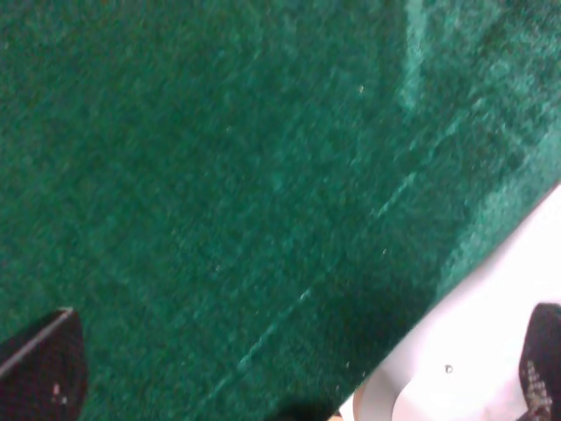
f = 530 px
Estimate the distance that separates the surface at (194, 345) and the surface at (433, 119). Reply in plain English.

About 207 mm, straight-line.

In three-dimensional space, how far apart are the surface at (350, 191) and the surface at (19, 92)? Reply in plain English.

Approximately 218 mm.

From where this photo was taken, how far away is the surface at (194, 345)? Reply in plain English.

322 mm.

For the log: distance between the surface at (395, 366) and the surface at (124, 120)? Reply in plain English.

Looks like 239 mm.

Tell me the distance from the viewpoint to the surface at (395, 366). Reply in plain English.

Its depth is about 359 mm.

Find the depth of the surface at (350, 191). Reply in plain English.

339 mm, roughly.

